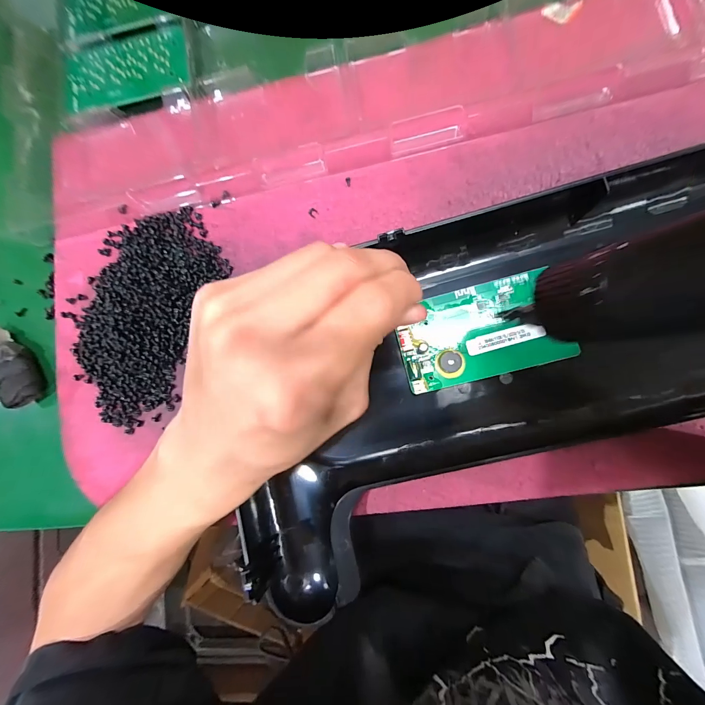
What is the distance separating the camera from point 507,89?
23.4 centimetres

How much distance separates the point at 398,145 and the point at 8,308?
342 millimetres

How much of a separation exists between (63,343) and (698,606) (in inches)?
33.42

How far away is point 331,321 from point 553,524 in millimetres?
419

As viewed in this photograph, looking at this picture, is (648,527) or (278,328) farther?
(648,527)

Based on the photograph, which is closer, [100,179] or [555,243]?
[555,243]

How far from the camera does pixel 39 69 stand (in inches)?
10.57

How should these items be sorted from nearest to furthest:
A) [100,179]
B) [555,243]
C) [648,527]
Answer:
[555,243] < [100,179] < [648,527]

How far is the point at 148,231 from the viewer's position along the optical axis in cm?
25.2

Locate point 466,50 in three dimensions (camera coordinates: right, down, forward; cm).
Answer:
(8.5, -22.6, 24.4)

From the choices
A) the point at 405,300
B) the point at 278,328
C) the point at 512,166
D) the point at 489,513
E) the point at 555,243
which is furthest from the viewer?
the point at 489,513

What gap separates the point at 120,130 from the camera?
269 millimetres

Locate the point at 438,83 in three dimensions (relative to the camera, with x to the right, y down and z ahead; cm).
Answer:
(6.4, -20.1, 24.4)

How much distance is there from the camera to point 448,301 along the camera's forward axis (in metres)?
0.22

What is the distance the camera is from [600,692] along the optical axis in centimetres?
22.7

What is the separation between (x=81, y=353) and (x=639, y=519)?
0.73 m

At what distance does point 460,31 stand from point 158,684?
49.2 centimetres

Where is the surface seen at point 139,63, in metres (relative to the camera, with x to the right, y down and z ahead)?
(-0.172, -0.233, 0.263)

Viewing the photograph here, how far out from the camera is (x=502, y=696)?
0.686ft

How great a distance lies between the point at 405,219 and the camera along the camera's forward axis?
235 millimetres

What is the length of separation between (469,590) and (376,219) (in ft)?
1.12

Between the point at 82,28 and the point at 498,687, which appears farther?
the point at 82,28

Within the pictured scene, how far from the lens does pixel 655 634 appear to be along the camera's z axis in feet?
1.56
